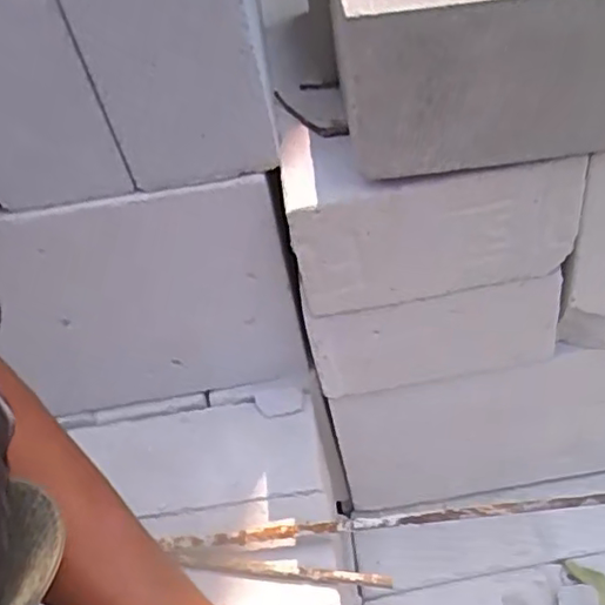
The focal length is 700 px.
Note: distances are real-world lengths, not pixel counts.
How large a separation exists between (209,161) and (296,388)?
0.210 metres

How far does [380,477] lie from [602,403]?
0.725 feet

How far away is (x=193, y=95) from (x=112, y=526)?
258mm

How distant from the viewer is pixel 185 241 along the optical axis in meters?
0.512

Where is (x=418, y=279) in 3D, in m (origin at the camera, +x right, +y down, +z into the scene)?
(0.085, -0.015, 0.504)

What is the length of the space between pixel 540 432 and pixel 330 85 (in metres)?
0.363

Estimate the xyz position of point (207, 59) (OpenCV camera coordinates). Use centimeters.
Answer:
(-5.3, -13.8, 43.5)

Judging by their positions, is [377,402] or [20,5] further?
[377,402]

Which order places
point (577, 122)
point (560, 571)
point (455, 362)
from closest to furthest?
point (577, 122)
point (455, 362)
point (560, 571)

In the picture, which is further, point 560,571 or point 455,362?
point 560,571

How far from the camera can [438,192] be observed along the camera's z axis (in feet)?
1.481

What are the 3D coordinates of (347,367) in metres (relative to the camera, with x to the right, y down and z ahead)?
(0.037, 0.053, 0.559)

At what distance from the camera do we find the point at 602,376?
0.594 meters

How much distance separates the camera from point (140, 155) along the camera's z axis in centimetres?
47.0

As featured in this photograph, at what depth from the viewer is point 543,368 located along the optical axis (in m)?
0.578

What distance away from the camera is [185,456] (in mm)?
567

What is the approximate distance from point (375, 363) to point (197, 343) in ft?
0.470

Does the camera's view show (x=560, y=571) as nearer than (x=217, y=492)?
No

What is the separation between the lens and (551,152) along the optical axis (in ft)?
1.429

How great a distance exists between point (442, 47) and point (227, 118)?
14.2cm

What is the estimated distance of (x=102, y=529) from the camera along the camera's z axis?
13.28 inches

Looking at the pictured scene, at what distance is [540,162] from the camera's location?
1.449 feet

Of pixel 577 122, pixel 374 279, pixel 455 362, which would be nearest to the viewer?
pixel 577 122
